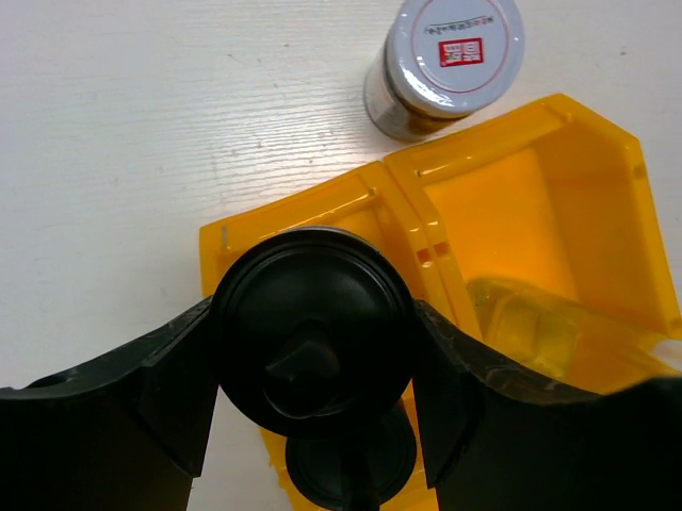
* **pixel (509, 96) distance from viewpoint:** 11.3 inches.
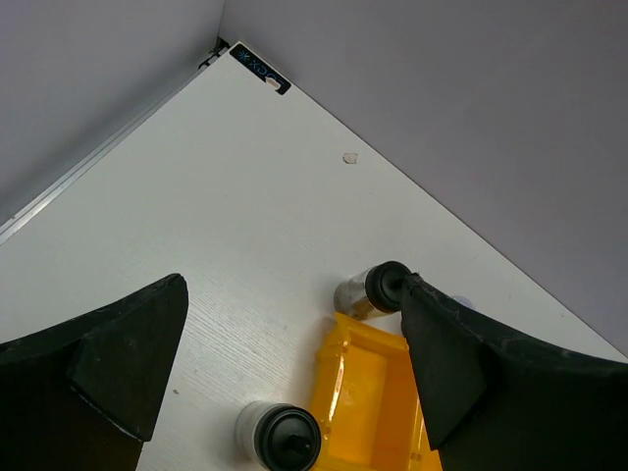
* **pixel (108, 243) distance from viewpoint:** 18.3 inches.
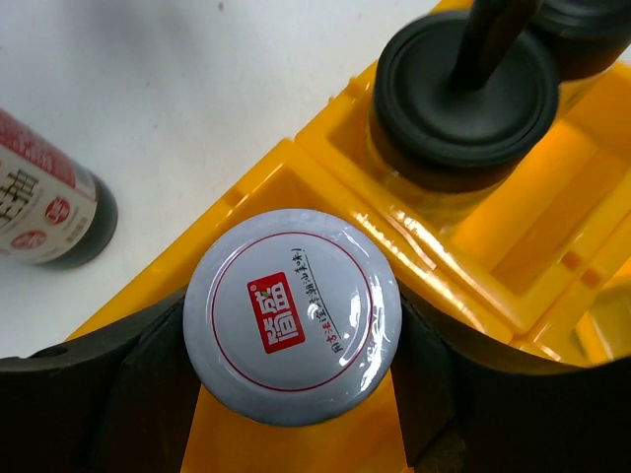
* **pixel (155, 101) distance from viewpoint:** 10.3 inches.
